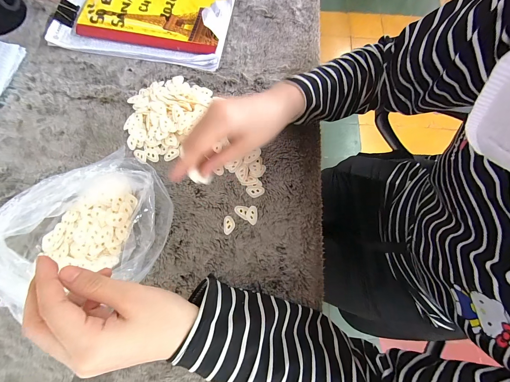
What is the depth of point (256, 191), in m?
0.34
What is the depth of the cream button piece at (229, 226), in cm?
32.4
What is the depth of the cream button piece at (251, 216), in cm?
33.0
